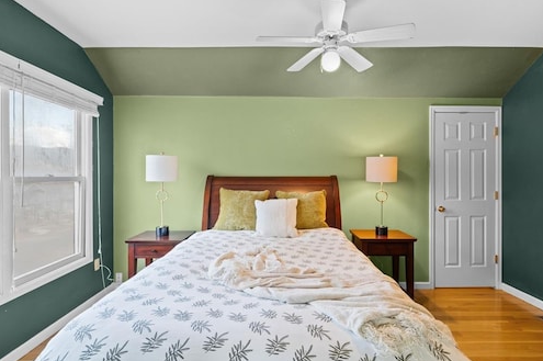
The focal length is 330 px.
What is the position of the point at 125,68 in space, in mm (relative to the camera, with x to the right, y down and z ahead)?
(-1542, -1188, 3503)

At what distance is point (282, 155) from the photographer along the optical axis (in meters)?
3.82

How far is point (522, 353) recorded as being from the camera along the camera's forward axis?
2.41 meters

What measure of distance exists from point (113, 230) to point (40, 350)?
4.93 ft

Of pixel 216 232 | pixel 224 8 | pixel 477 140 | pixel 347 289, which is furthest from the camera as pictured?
pixel 477 140

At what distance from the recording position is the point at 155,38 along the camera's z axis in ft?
10.2

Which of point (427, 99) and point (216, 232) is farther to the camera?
point (427, 99)

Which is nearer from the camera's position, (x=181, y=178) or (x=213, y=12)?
(x=213, y=12)

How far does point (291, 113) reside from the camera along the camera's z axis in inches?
150

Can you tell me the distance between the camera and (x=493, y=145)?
3788 mm

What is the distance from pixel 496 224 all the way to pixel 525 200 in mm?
481

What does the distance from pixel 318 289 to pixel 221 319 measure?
0.50 metres

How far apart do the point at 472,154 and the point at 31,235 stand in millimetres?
4525

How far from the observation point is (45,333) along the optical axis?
271cm

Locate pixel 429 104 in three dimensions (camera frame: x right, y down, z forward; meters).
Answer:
(1.86, -0.89, 3.80)

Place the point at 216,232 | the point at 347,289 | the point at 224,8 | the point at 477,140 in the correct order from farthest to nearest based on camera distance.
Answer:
the point at 477,140, the point at 216,232, the point at 224,8, the point at 347,289

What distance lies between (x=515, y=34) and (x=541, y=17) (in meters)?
0.34

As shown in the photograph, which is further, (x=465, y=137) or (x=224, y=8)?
(x=465, y=137)

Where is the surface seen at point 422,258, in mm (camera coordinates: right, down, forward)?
(1779, 912, 3805)

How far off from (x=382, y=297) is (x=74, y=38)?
3410 mm

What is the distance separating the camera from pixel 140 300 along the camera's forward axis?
1522 millimetres

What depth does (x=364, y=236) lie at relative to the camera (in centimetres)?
339

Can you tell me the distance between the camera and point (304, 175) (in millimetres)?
3820
